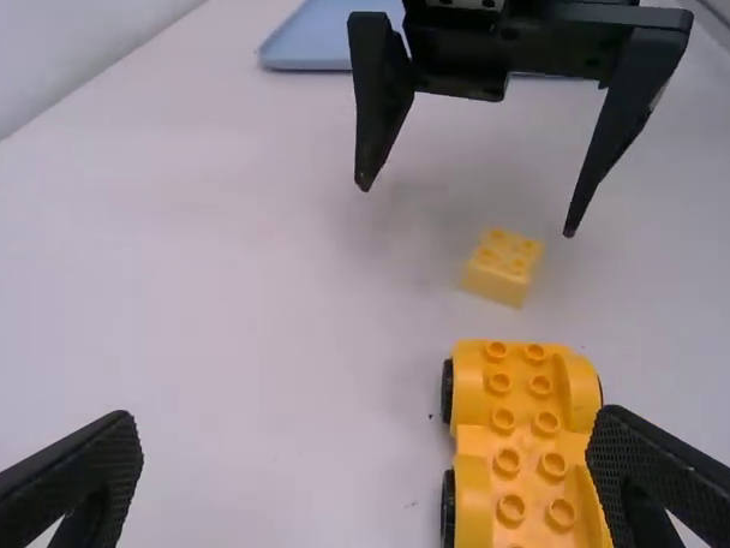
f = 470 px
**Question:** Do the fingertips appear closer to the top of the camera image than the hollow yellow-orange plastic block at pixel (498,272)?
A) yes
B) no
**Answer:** B

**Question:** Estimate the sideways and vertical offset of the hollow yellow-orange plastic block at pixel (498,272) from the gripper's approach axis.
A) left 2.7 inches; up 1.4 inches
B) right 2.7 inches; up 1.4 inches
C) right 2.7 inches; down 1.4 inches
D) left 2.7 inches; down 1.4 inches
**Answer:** C

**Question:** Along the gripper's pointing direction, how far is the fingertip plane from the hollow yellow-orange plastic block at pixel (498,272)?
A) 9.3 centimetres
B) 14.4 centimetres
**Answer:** B

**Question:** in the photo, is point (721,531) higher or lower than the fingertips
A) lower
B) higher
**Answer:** A

